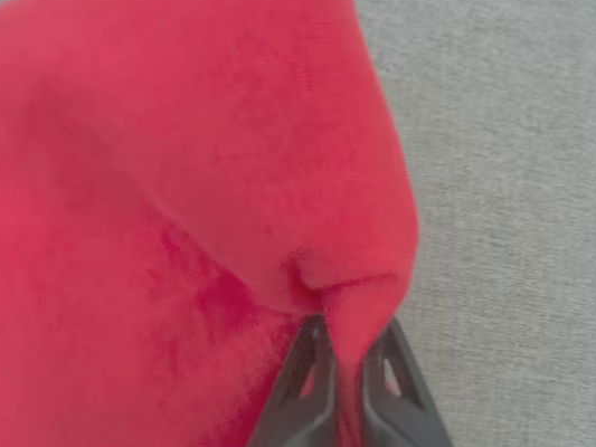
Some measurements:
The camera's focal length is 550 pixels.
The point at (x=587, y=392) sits 7.3 in from the camera.
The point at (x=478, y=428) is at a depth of 7.1 in.
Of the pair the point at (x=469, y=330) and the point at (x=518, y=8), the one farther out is the point at (x=518, y=8).
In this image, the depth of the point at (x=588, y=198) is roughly 8.0 in.
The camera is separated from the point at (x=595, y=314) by 7.6 in.
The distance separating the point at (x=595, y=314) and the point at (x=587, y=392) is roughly 1.2 in.
